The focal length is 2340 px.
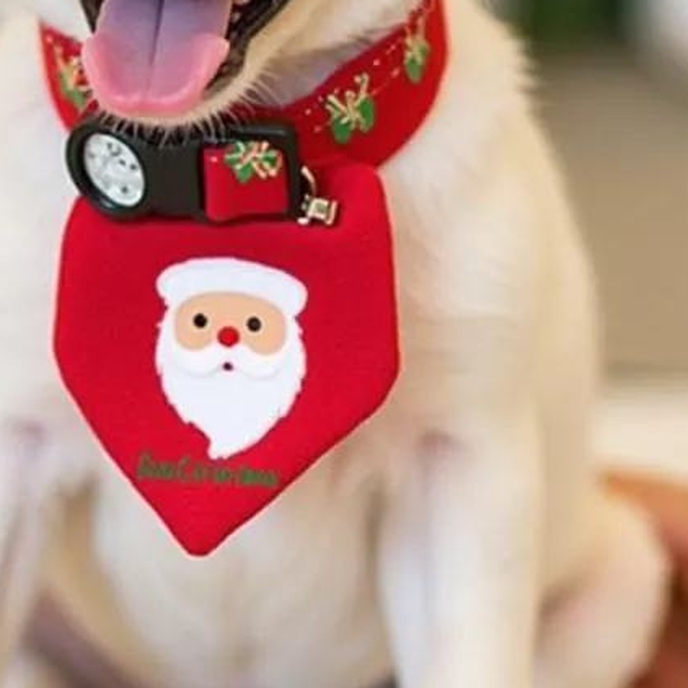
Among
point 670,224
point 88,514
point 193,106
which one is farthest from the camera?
point 670,224

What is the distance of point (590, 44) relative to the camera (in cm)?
301

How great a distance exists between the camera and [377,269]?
122 cm

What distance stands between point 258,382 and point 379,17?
21cm

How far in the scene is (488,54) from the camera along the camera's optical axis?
4.47ft

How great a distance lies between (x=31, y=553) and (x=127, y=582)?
2.5 inches

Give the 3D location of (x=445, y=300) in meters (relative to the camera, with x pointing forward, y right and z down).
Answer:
(1.27, 0.05, -0.02)

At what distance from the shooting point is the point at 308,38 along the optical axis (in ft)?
4.18

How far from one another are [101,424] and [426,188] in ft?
0.73

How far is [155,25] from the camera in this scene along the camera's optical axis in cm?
120

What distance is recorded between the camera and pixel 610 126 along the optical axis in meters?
3.01

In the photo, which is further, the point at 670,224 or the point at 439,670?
the point at 670,224

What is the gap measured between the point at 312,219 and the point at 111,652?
35 centimetres

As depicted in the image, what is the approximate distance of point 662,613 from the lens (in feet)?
5.21

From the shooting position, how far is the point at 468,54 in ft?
4.43

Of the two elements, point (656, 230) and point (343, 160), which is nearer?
point (343, 160)

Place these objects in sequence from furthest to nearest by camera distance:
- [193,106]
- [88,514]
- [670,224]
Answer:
1. [670,224]
2. [88,514]
3. [193,106]

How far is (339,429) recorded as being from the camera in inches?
48.0

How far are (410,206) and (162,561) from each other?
0.24 metres

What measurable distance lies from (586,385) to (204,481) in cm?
30

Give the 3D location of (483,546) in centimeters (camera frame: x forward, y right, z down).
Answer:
(127, 7, 11)

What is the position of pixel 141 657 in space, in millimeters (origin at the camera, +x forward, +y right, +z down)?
(1417, -122, 189)
